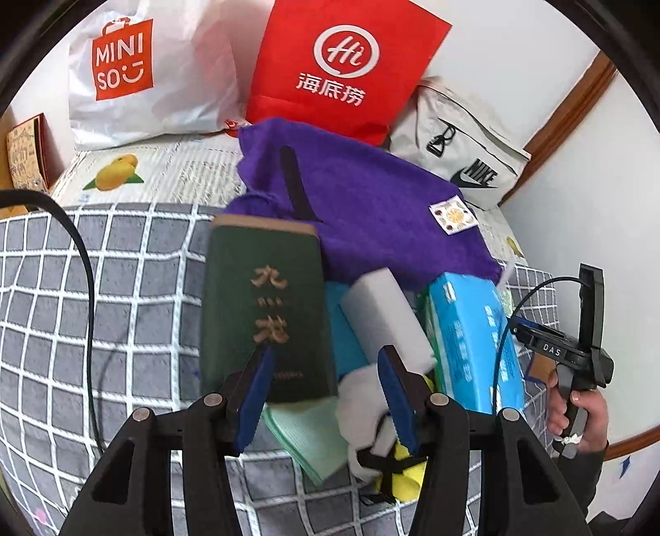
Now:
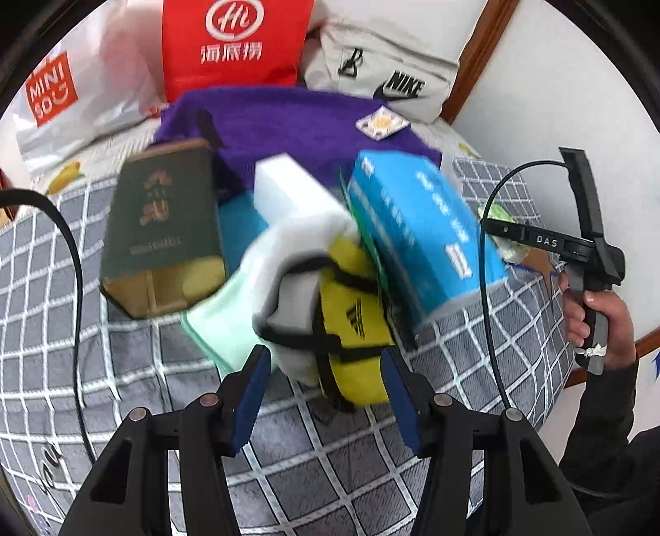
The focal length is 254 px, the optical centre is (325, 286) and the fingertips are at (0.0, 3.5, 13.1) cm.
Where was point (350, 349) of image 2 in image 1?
[401, 460]
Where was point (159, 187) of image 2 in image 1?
[272, 292]
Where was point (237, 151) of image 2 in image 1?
[335, 239]
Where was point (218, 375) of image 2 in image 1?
[292, 465]
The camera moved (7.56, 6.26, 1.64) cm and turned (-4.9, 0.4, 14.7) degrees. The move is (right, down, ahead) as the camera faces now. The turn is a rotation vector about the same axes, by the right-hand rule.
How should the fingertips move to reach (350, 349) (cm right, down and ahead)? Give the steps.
Same point in image 1: (401, 460)
Lens distortion: too large to triangulate
Estimated depth ≈ 14.3 cm
Right of the camera = (x − centre x) × depth ÷ focal length = (350 − 325) × 14.3 ÷ 254 = 1.4 cm
Down from the camera = (y − centre y) × depth ÷ focal length = (349 − 286) × 14.3 ÷ 254 = 3.5 cm
Offset = (right, down, depth) − fingertips = (1.4, 3.5, 14.3) − (0.0, 3.5, 13.1) = (1.4, 0.0, 1.2) cm
If I closed now, would that point be between the fingertips? maybe
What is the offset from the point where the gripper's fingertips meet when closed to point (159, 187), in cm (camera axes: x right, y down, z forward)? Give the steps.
Same point in image 1: (272, 292)
Lens distortion: too large to triangulate
Estimated depth ≈ 13.0 cm
Right of the camera ≈ -10.8 cm
Down from the camera ≈ -6.4 cm
Offset = (right, down, depth) − fingertips = (-10.8, -6.4, 13.0) − (0.0, 3.5, 13.1) = (-10.8, -9.9, -0.1) cm
If I closed now, would that point be between the fingertips? no
